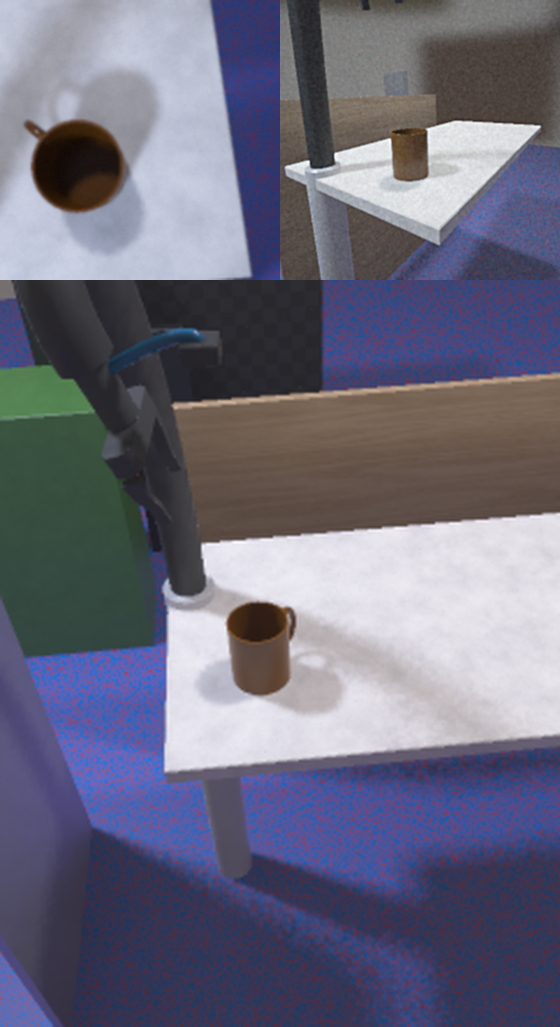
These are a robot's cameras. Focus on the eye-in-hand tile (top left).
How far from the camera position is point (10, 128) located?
1.738 feet

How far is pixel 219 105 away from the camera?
0.533m

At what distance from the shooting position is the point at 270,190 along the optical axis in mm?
1444

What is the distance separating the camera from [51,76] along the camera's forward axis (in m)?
0.538

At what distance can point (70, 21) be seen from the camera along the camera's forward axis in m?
0.546

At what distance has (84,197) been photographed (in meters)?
0.515

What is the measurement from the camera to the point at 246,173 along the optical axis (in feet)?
4.758
